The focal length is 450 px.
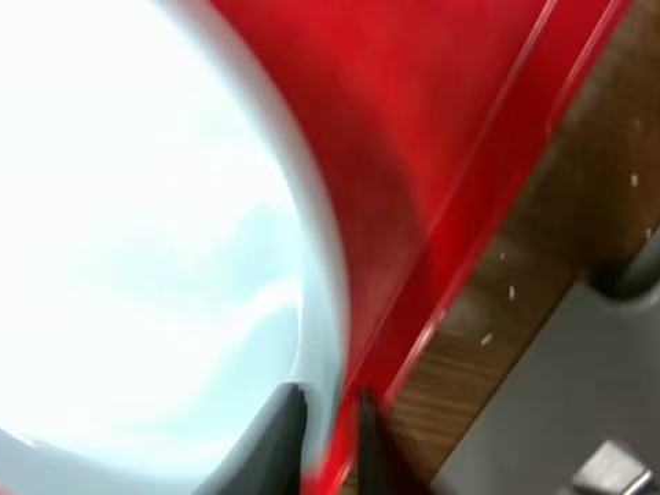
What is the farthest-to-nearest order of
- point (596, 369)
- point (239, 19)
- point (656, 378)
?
point (596, 369) → point (656, 378) → point (239, 19)

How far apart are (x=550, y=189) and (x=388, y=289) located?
7.3 centimetres

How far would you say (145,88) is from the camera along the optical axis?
128 mm

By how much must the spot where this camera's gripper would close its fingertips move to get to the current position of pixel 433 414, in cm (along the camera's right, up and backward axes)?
(5.2, -4.9, -12.5)

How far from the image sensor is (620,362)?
0.541 feet

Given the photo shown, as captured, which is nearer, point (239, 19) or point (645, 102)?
point (239, 19)

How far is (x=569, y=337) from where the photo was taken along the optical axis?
0.19 m

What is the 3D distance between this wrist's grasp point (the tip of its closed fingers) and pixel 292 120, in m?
0.09

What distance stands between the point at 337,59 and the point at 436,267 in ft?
0.29

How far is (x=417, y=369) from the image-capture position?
205mm

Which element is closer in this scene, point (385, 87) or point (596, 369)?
point (385, 87)

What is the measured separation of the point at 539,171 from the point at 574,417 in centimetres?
10.0

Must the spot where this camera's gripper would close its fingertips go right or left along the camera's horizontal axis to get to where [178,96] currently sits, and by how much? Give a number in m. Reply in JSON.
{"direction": "left", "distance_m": 0.044}

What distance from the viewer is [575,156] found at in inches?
6.44

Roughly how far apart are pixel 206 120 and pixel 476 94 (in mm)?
88

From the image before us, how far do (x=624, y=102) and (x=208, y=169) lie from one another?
146 mm

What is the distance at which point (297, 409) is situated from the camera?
83mm

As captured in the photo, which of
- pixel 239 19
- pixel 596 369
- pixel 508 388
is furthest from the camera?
pixel 508 388

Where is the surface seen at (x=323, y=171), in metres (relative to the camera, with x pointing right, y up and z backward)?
(-0.002, 0.026, -0.154)

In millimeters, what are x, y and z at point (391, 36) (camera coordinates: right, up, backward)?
(19, 65, -137)

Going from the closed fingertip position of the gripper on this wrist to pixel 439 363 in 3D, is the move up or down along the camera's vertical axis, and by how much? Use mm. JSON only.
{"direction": "down", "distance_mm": 20}

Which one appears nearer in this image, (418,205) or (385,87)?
(385,87)

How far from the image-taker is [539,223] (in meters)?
0.18

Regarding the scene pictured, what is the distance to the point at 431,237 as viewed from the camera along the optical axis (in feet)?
0.56

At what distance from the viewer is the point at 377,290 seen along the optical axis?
18.1cm

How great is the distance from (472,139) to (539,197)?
39 millimetres

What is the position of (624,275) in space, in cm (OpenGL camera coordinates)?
(12.7, -1.2, -19.1)
